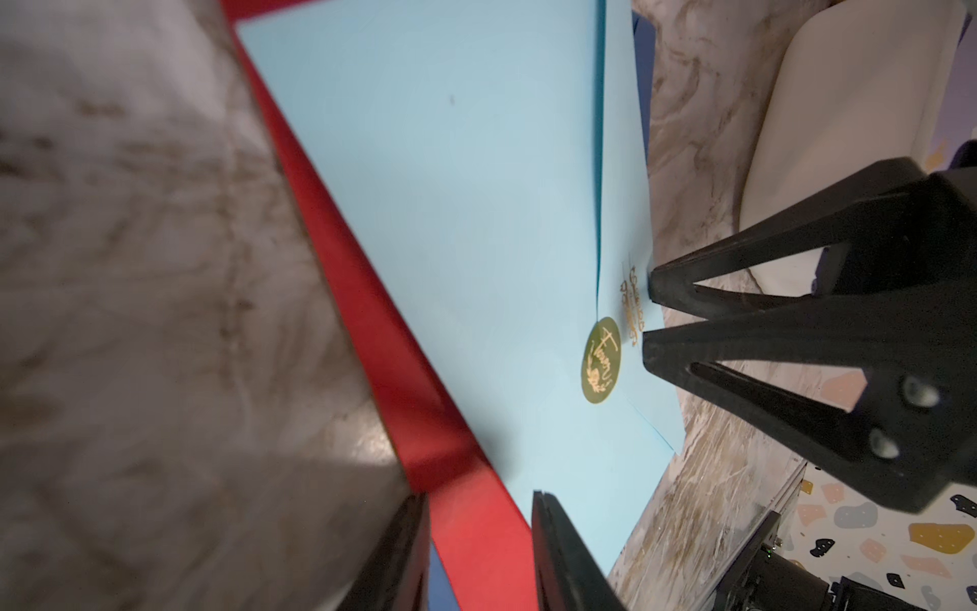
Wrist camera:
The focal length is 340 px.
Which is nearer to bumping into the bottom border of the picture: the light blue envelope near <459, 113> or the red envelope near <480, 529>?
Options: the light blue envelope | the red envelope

the red envelope

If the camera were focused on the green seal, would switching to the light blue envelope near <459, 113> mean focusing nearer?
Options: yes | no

yes

